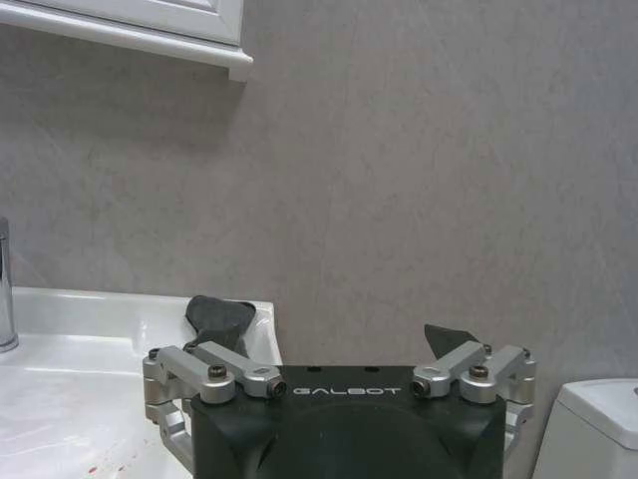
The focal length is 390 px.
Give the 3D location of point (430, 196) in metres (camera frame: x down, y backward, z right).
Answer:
(-0.084, -0.725, 0.216)

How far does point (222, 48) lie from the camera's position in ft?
1.654

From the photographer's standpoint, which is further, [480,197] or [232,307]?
[480,197]

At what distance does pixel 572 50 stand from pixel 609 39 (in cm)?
8.0

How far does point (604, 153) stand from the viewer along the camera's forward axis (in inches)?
30.70

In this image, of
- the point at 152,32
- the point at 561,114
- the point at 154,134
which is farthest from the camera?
the point at 561,114

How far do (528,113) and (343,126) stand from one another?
1.192 feet

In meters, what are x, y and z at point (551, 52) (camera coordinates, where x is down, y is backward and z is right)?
(-0.349, -0.711, 0.439)

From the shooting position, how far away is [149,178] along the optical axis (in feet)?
2.035

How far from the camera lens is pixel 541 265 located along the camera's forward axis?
31.81 inches

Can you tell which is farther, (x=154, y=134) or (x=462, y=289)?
(x=462, y=289)

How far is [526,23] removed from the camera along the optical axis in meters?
0.690

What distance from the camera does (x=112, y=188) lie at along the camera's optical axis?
2.007 feet

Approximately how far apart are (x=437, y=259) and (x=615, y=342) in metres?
0.524

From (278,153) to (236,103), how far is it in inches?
4.05

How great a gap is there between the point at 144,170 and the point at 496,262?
68.1 cm

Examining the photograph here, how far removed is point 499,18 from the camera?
678 millimetres

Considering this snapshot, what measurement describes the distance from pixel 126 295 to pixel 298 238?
30.5 cm

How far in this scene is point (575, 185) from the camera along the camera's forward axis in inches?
30.81

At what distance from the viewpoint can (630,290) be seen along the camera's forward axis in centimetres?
87.1

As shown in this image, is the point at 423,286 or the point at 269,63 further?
the point at 423,286

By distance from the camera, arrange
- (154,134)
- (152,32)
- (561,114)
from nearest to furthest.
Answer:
1. (152,32)
2. (154,134)
3. (561,114)

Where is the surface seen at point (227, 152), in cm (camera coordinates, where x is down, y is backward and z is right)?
(-14.6, -63.7, -14.2)
